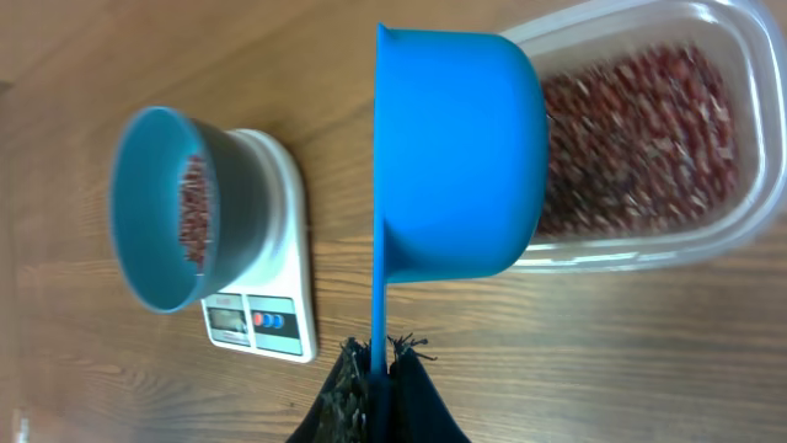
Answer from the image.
| approach-axis distance from fingertips to the blue bowl at (165, 137) | 28cm |
| the blue bowl at (165, 137) left-right relation to gripper | Left |
